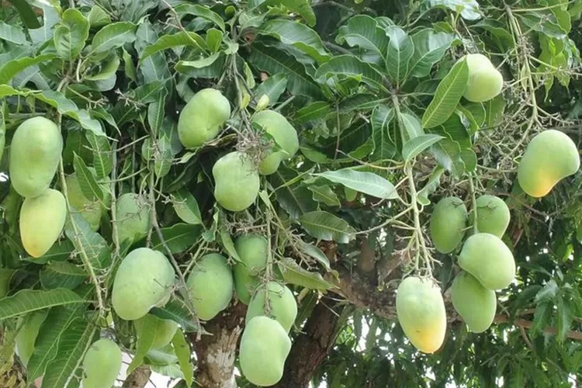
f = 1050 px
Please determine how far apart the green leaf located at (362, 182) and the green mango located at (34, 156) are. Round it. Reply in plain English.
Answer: Roughly 0.5 metres in a straight line.
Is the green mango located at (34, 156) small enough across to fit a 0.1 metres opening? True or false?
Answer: True
